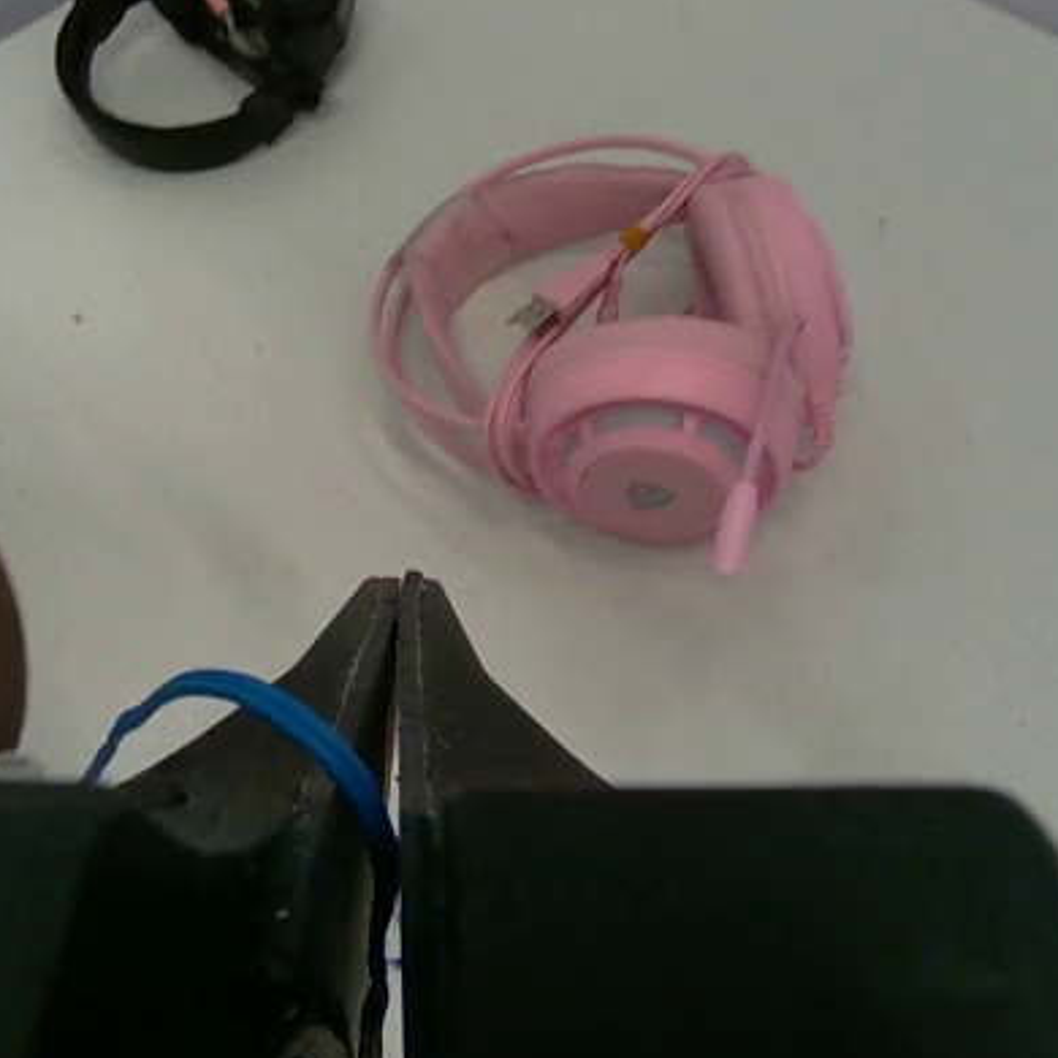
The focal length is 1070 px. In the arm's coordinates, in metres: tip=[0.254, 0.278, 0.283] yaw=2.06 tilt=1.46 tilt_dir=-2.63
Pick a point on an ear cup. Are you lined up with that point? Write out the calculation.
Ear cup: at (641, 410)
Spot straight below the gripper: (533, 938)
Offset right in the picture: about 0.049 m
Offset up in the picture: about 0.156 m
Picture right, in the arm's axes = (cos(yaw), sin(yaw)) = (cos(2.06), sin(2.06)) = (-0.470, 0.883)
Picture up, in the arm's axes = (-sin(yaw), cos(yaw)) = (-0.883, -0.470)
Move = offset right * picture right + offset up * picture up = 0.049 * (-0.470, 0.883) + 0.156 * (-0.883, -0.470) = (-0.161, -0.030) m
New position = tip + move = (0.254, 0.278) + (-0.161, -0.030) = (0.093, 0.248) m
Length of the move = sqrt((-0.161)^2 + (-0.030)^2) = 0.164 m
Lined up (within 0.02 m)? 0.164 >= 0.02, so no
